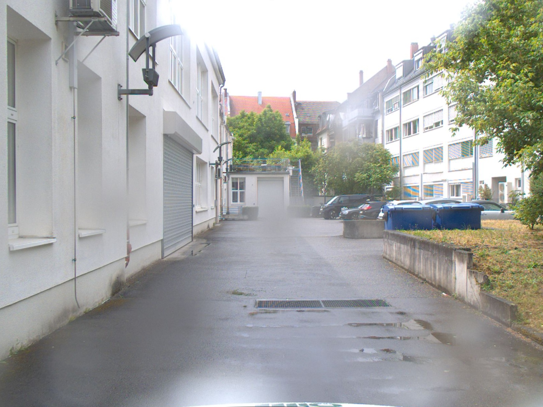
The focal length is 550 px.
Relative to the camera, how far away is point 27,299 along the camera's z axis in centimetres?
564

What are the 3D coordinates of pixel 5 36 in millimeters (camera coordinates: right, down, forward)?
(-2550, -1524, 5235)

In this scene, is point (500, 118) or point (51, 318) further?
point (500, 118)

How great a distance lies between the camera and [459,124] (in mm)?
11917

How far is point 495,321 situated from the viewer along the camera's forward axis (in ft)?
24.6

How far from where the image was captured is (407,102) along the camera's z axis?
181 ft

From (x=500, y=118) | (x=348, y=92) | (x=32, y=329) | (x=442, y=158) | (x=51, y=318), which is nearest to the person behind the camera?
(x=32, y=329)

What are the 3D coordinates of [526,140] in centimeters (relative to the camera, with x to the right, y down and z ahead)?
(500, -118, 1073)

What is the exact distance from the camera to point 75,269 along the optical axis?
7.11 meters

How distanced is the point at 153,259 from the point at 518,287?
27.5 ft

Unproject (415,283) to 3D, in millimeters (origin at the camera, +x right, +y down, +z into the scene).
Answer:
(2778, 1462, 10551)

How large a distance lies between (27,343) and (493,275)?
6.39 metres

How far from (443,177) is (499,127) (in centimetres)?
3737

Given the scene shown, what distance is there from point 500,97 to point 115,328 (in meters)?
7.24

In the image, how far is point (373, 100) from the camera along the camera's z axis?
219 feet

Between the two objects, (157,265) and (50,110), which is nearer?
(50,110)

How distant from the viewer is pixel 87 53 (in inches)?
305

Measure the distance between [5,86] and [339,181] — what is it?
52.2 m

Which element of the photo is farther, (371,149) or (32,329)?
(371,149)

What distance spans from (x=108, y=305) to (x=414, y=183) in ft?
157

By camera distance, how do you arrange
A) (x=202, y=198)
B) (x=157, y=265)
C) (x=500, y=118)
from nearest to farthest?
(x=500, y=118) < (x=157, y=265) < (x=202, y=198)

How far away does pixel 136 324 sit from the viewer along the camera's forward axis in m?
7.40

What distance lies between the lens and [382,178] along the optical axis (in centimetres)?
5572
